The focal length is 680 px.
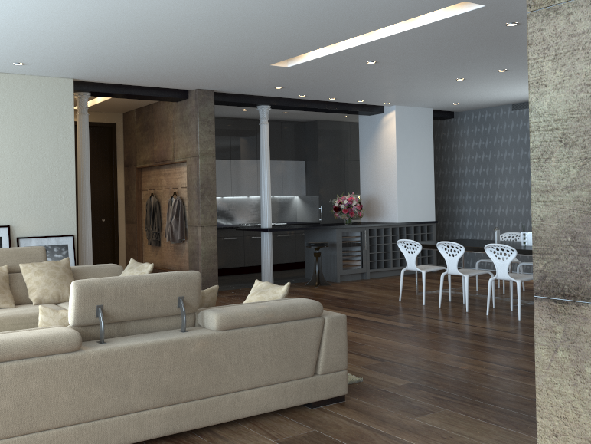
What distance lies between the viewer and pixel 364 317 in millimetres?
7916

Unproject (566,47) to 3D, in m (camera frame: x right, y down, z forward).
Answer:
(0.91, -0.59, 2.28)

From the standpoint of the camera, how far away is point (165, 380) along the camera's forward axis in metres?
3.86

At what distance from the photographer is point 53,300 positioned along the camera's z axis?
6.74 meters

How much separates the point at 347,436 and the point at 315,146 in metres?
10.2

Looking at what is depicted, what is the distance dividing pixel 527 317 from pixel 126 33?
5.27 m

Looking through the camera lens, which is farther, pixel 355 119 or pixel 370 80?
pixel 355 119

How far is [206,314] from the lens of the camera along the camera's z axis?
4157 mm

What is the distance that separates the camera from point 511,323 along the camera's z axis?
7.32 meters

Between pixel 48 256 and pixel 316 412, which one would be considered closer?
pixel 316 412

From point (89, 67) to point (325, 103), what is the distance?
450 cm

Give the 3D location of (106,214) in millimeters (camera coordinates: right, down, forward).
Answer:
(-3355, -137, 12000)

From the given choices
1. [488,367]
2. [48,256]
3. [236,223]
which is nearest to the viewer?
[488,367]

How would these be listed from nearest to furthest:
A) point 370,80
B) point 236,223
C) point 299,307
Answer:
point 299,307 < point 370,80 < point 236,223

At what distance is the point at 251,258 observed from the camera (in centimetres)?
1288

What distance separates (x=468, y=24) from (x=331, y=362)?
3669 millimetres

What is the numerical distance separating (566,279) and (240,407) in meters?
2.39

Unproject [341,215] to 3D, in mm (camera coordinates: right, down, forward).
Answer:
(793, -121, 11683)

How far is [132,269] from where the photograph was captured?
7089mm

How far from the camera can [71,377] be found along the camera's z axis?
3.55 metres

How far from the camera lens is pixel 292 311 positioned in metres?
4.35

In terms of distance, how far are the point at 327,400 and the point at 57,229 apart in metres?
5.25

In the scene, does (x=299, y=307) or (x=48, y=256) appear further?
(x=48, y=256)
